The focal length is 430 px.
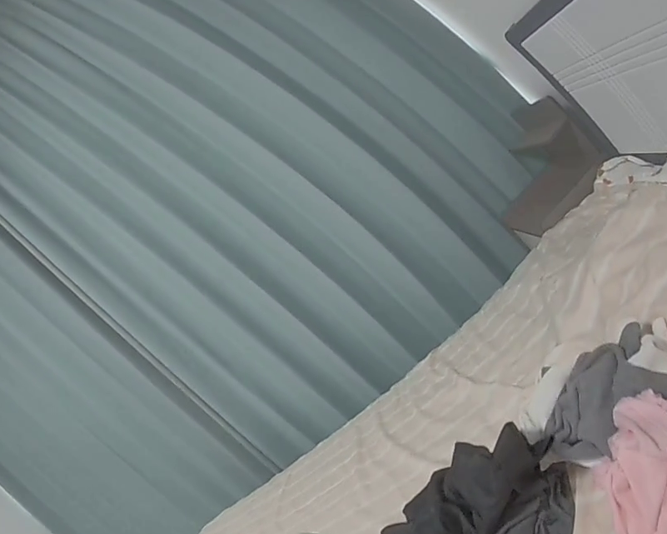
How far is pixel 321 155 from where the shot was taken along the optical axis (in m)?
1.56

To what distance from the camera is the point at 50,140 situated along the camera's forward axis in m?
1.56

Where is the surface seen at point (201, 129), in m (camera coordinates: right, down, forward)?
(-0.459, -0.522, 1.547)

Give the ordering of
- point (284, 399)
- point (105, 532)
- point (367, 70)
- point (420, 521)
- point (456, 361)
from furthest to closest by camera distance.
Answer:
point (105, 532) → point (284, 399) → point (367, 70) → point (456, 361) → point (420, 521)

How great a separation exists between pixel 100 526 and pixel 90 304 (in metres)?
1.45

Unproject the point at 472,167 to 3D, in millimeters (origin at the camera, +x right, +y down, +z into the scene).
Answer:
(486, -346, 1556)

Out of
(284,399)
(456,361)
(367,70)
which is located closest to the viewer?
(456,361)

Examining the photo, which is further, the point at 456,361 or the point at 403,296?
the point at 403,296

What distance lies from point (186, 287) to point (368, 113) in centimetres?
93.9

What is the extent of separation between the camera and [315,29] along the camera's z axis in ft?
4.87

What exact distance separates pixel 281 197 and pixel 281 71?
0.45 meters

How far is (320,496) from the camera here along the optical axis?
1.10m

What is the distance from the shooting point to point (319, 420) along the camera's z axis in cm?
173.0

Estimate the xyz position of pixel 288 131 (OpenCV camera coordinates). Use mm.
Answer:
(-141, -481, 1545)

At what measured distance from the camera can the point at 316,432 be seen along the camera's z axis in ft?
5.71

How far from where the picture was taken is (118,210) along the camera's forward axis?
1611 mm

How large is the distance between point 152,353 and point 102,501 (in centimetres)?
108.6

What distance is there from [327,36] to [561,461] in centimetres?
142.6

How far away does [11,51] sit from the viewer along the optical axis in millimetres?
1494

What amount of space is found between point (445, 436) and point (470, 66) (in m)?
1.21

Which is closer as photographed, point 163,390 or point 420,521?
point 420,521

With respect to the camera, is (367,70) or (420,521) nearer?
(420,521)

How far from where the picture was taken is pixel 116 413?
1.79 m
